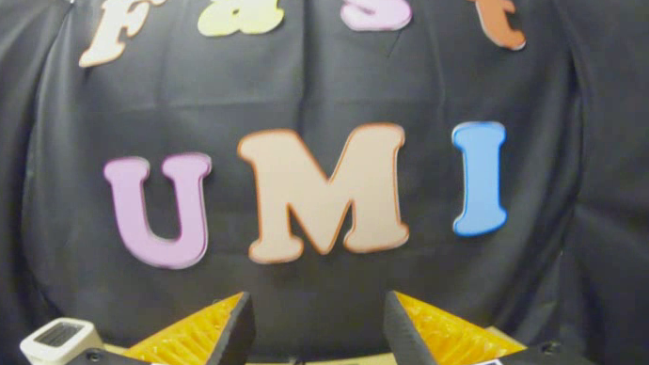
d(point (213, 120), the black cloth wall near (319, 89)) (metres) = 0.258
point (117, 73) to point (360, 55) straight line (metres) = 0.657
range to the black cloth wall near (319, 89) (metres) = 0.686
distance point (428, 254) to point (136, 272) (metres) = 0.729
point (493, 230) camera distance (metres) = 0.715
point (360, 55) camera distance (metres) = 0.696
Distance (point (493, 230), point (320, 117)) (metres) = 0.551
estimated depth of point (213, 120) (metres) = 0.665
